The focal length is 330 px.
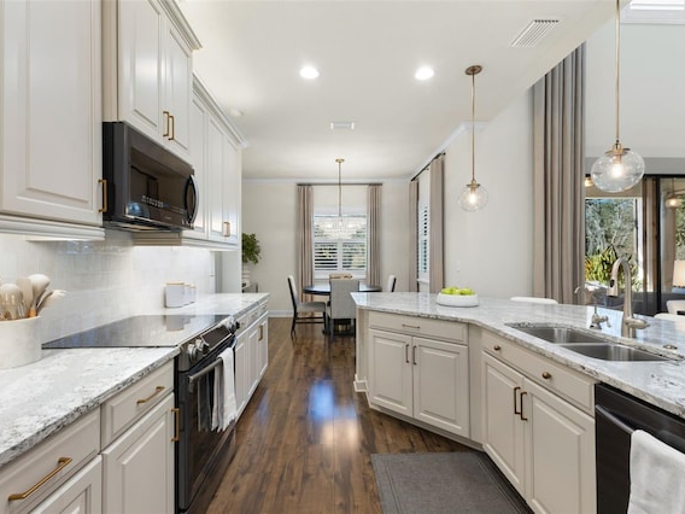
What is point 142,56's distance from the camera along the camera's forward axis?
1.57m

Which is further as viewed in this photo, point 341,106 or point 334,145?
point 334,145

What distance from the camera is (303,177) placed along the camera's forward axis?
710 cm

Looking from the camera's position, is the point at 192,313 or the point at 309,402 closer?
the point at 192,313

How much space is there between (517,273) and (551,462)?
296cm

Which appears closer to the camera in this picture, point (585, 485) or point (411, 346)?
point (585, 485)

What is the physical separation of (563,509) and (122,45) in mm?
2690

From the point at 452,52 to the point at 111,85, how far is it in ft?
8.00

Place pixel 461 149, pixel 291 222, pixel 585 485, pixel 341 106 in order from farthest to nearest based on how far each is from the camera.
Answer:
pixel 291 222, pixel 461 149, pixel 341 106, pixel 585 485

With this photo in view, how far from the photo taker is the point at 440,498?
1833mm

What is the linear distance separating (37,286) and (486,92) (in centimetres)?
375

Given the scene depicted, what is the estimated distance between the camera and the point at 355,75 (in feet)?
9.90

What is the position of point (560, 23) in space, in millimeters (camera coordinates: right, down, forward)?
(1502, -1613, 2348)

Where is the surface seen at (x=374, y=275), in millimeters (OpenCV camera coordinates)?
(674, 395, 7129)

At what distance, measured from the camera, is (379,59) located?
9.12 ft

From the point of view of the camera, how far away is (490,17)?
7.51 feet

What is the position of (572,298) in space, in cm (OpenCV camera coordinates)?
(268, 48, 397)

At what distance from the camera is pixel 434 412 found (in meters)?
2.40

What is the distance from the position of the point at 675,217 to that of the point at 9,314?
6765mm

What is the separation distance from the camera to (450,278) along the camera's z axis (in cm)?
470

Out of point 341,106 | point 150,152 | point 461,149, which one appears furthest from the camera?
point 461,149

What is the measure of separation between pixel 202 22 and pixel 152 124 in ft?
3.81

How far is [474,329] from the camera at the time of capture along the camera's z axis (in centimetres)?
224
